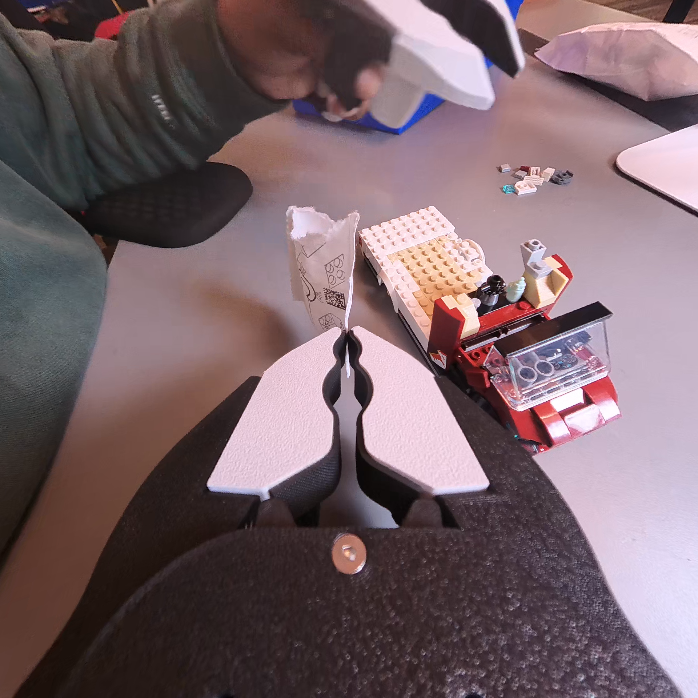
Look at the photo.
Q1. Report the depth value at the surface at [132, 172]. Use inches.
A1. 12.0

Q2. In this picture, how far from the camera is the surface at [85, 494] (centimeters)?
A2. 16.8

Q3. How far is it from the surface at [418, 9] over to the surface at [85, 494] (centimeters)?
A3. 30.8

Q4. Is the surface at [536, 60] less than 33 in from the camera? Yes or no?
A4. Yes.

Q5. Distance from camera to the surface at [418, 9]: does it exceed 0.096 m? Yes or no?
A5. Yes.

